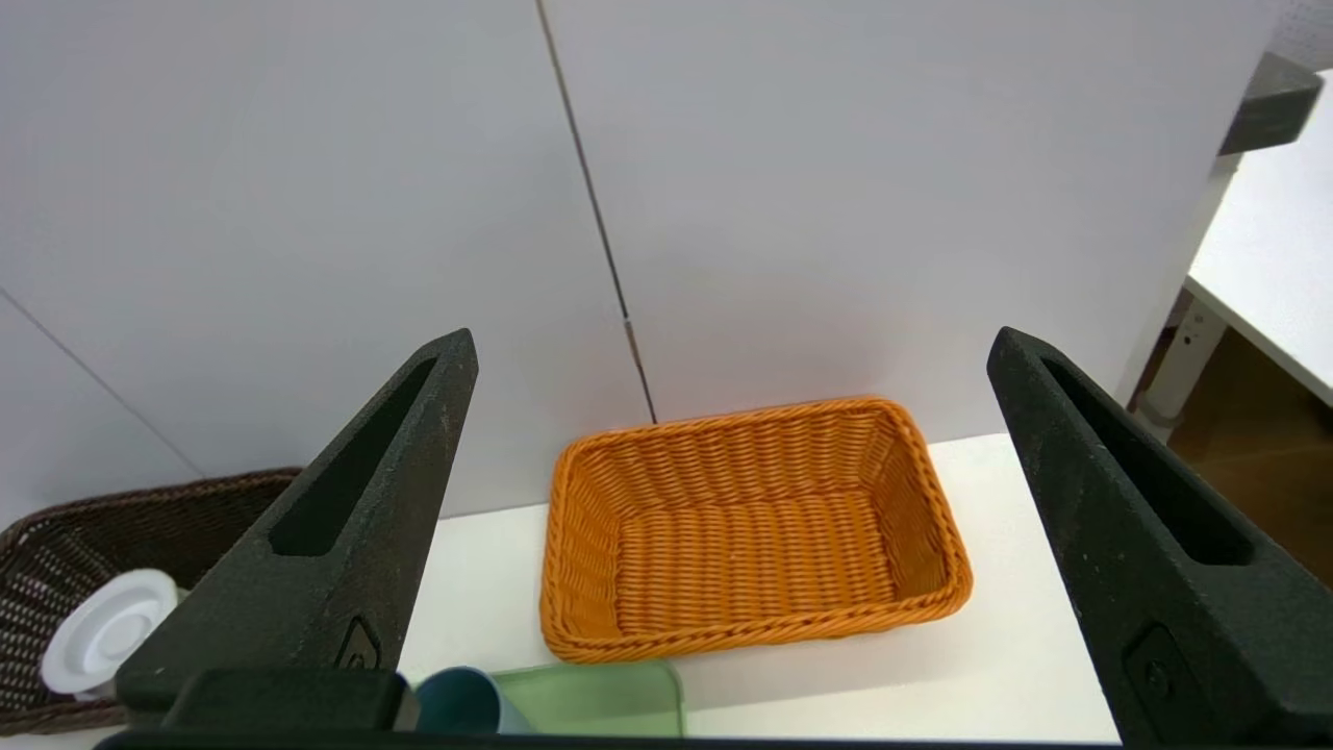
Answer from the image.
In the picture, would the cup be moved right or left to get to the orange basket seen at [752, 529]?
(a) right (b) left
a
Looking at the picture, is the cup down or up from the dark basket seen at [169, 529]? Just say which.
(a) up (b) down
b
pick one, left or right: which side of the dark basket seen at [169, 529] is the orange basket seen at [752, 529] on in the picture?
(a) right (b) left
a
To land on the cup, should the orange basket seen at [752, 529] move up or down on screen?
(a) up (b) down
b
